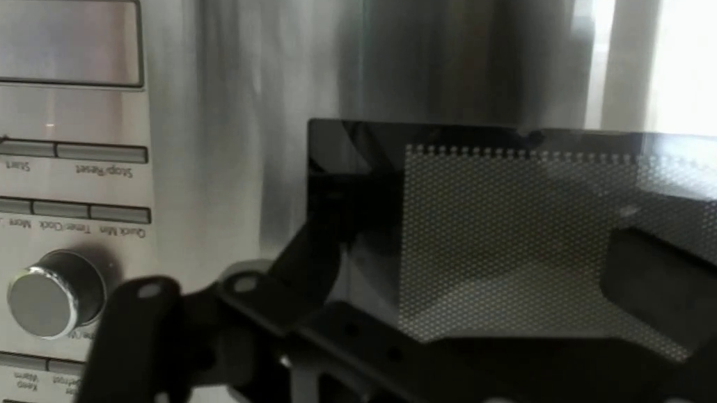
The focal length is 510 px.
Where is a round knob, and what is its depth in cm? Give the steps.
Position in the image: (42, 303)
Endpoints: (35, 264), (77, 326)
Size in the image = √((77 − 35)² + (326 − 264)²) = 75 px
Physical size ≈ 2.6 cm
Distance from the camera = focal length × physical size / size in the image = 510 × 2.6 / 75 = 17.7 cm
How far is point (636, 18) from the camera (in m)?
0.14
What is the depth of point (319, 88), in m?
0.16
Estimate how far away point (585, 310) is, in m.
0.16
